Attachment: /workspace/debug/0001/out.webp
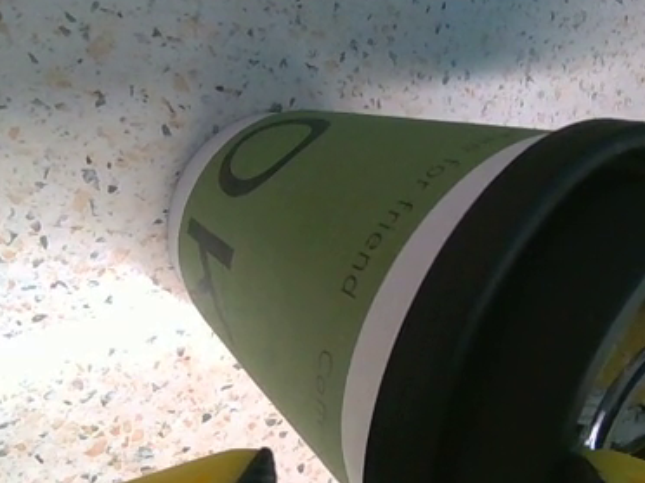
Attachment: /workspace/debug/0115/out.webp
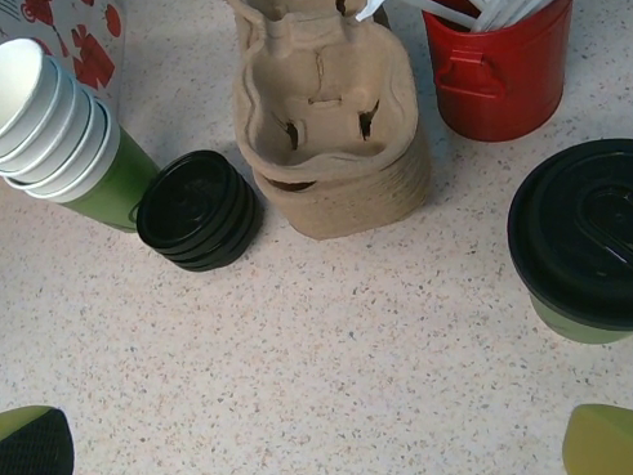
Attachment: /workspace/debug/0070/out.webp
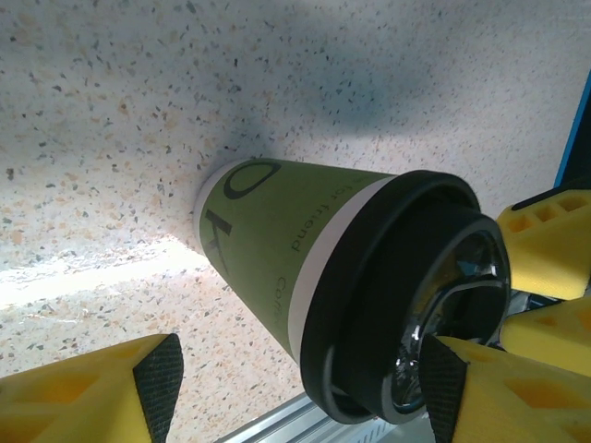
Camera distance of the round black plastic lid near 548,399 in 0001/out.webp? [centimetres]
I'd say 7.9 cm.
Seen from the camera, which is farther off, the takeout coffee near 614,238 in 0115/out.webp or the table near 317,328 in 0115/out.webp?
The table is deeper.
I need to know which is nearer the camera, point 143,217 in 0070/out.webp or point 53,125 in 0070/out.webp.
Point 53,125 in 0070/out.webp, I think.
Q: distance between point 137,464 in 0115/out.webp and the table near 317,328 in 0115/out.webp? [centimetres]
Best guess: 17.2 cm.
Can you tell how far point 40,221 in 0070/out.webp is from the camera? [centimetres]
It's 14.0 cm away.
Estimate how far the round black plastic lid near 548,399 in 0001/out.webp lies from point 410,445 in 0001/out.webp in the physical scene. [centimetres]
It comes to 1.8 cm.
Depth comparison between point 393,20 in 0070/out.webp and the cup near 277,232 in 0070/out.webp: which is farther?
Point 393,20 in 0070/out.webp, it's more distant.
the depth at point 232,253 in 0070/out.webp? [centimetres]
That's 14.3 cm.
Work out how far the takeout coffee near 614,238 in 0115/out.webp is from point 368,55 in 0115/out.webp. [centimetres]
It comes to 18.3 cm.
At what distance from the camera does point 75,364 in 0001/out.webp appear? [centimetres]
It's roughly 17.5 cm from the lens.
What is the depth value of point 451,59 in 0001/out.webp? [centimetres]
Looks like 21.5 cm.
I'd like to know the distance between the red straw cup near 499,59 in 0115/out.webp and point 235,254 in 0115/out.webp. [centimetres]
22.8 cm
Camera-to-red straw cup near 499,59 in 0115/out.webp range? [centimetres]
The depth is 30.0 cm.
